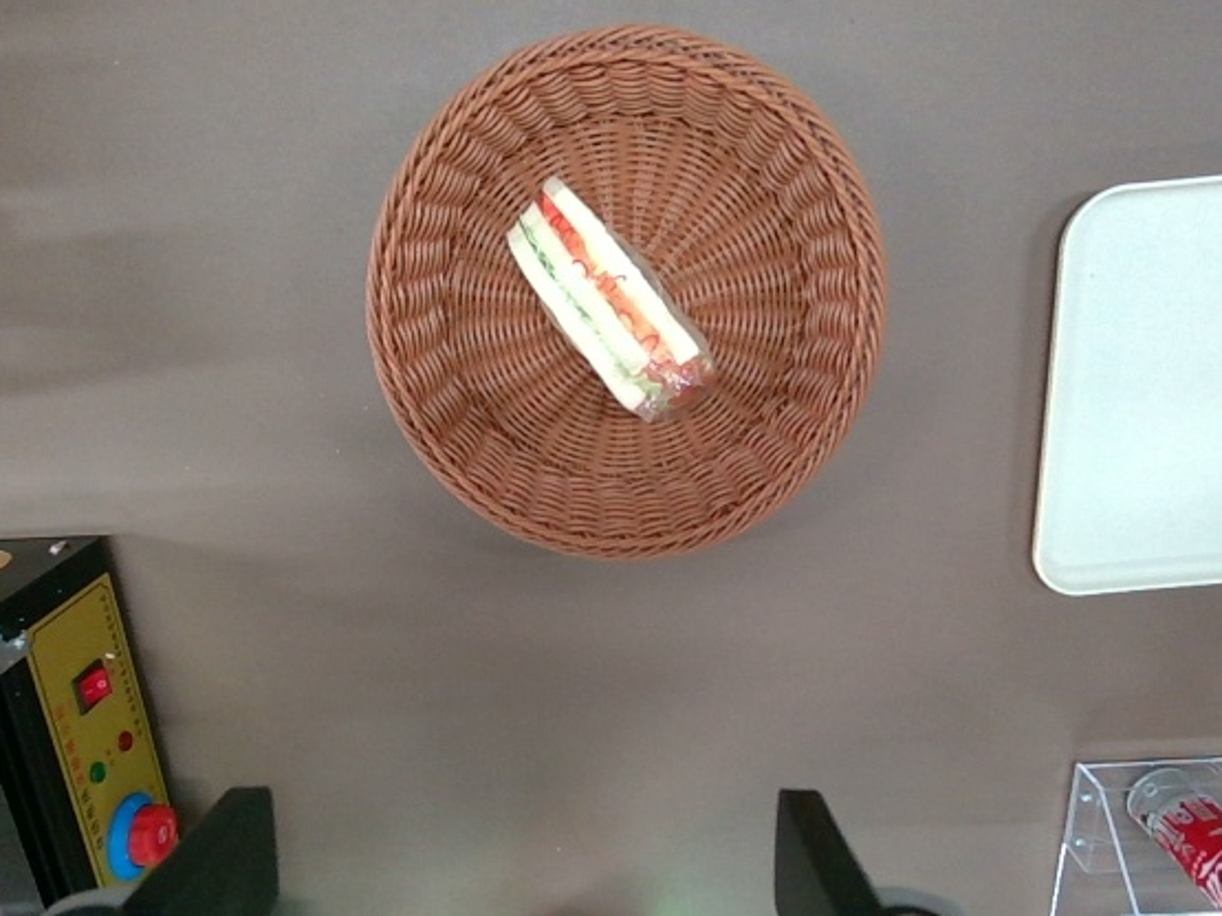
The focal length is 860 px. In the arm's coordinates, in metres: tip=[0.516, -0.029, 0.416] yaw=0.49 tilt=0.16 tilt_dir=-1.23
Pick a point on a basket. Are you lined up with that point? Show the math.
Basket: pixel (767, 410)
Spot straight below the gripper: (587, 412)
Error right in the picture ≈ 0.114 m
Error up in the picture ≈ 0.001 m
Picture right, in the arm's axes = (cos(yaw), sin(yaw)) = (cos(0.49), sin(0.49)) = (0.882, 0.471)
Picture up, in the arm's axes = (-sin(yaw), cos(yaw)) = (-0.471, 0.882)
Move = error right · picture right + error up · picture up = 0.114 · (0.882, 0.471) + 0.001 · (-0.471, 0.882) = (0.100, 0.055) m
Target = tip + move = (0.516, -0.029) + (0.100, 0.055) = (0.616, 0.026) m
Distance to move = √(0.100² + 0.055²) = 0.114 m
Lined up (within 0.02 m)? 0.114 ≥ 0.02, so no
